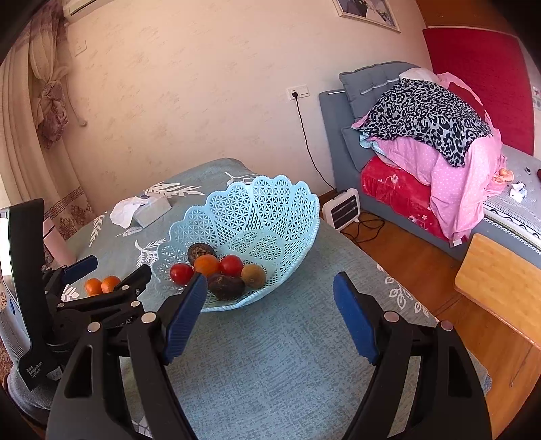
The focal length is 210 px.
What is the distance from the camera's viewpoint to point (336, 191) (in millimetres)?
1700

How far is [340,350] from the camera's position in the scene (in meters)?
0.133

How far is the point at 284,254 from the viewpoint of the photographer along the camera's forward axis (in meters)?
0.251

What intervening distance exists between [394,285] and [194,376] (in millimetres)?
218

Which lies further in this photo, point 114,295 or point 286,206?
point 286,206

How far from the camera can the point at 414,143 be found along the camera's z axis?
86.3 centimetres

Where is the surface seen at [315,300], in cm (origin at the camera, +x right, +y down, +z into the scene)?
(4.5, 7.4, 18.4)

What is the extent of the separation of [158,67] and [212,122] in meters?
0.512

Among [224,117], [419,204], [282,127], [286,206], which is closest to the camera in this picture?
[286,206]

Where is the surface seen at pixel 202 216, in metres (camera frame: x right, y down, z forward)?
(-0.104, -0.009, 0.316)

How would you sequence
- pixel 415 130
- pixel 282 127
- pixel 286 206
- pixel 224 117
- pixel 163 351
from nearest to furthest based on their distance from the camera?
pixel 163 351, pixel 286 206, pixel 415 130, pixel 224 117, pixel 282 127

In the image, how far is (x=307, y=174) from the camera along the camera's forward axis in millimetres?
1545

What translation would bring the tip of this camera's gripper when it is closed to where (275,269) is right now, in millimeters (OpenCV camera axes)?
(7, 19, 106)

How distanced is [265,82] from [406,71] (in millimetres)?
1336

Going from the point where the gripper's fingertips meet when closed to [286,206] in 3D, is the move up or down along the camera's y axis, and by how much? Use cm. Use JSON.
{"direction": "up", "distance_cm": 5.7}

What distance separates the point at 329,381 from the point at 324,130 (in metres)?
1.614

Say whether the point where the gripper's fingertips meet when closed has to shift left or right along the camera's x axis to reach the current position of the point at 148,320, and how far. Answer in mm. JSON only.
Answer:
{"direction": "left", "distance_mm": 50}

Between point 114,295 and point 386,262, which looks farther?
point 386,262

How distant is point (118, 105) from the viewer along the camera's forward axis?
0.823 m

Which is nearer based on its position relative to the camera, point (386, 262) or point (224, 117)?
point (386, 262)

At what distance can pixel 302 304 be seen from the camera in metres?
0.184

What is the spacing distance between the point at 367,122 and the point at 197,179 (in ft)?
3.944

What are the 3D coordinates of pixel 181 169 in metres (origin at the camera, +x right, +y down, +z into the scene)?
(-0.524, -0.315, 1.152)

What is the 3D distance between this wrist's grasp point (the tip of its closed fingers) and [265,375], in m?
0.089

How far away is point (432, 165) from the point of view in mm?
780

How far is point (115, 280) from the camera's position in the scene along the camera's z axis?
265 mm

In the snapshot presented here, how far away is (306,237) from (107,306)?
200 millimetres
